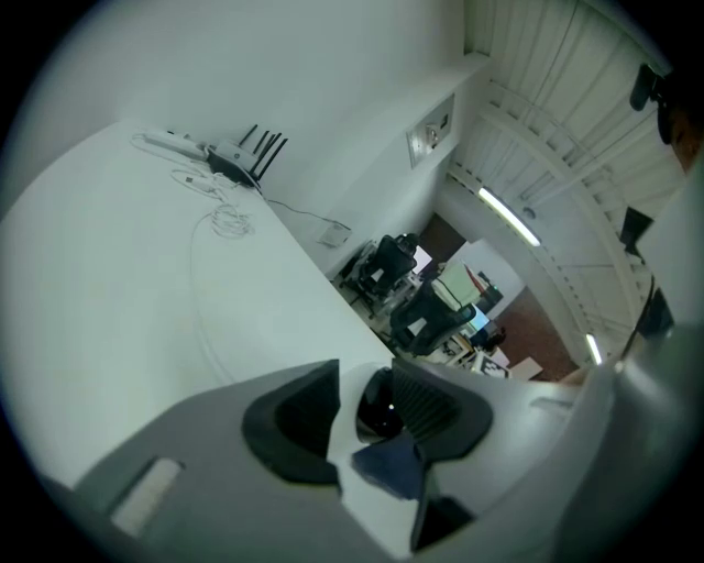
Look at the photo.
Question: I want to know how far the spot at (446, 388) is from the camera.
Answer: 6 centimeters

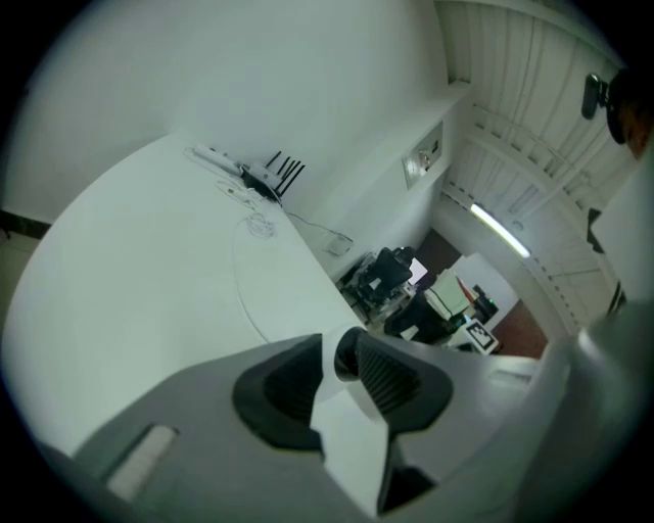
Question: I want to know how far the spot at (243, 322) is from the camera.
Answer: 18 centimeters

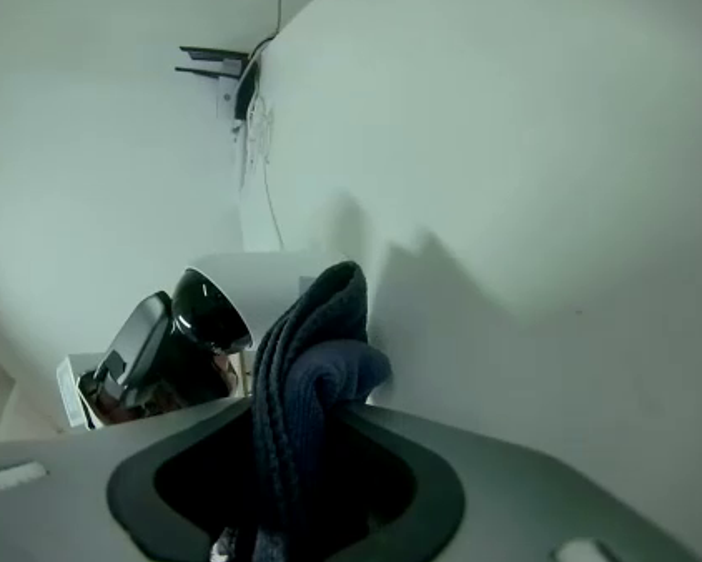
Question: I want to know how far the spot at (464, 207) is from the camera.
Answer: 10 centimeters

